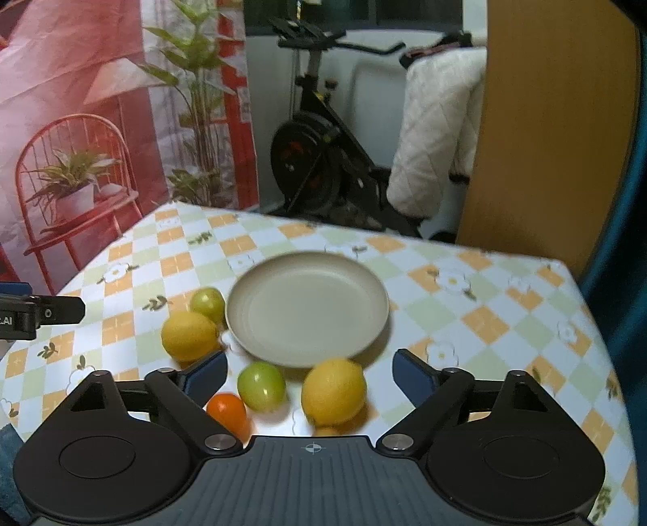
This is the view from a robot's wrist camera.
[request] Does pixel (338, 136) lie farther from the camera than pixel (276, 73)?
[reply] No
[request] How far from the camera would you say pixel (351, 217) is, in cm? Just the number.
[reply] 149
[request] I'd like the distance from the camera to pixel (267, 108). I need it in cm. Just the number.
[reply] 139
